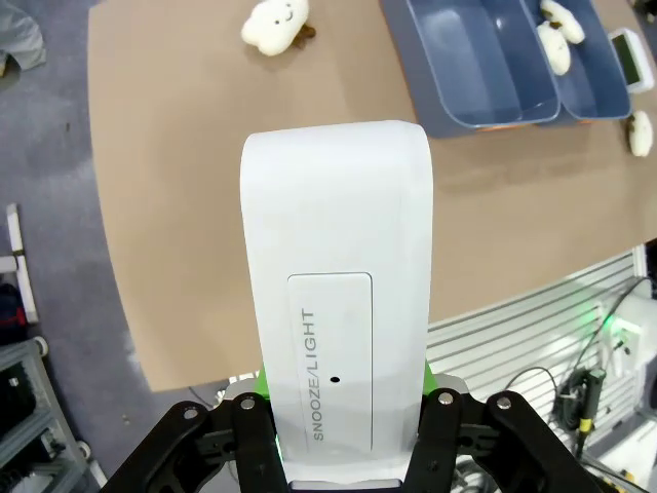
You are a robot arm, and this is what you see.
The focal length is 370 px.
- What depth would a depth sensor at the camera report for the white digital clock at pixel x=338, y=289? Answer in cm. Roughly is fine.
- I'd estimate 9 centimetres.
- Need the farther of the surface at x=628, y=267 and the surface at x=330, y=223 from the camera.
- The surface at x=628, y=267 is further.
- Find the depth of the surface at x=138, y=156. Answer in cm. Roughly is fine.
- Looks like 43 centimetres.
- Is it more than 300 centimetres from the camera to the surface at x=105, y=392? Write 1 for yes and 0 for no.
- 0
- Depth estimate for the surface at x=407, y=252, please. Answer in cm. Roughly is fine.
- Approximately 8 centimetres.
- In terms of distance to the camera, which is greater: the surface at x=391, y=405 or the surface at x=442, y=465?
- Looks like the surface at x=391, y=405.
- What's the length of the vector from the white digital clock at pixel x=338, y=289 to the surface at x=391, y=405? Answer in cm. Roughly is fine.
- It comes to 4 centimetres.
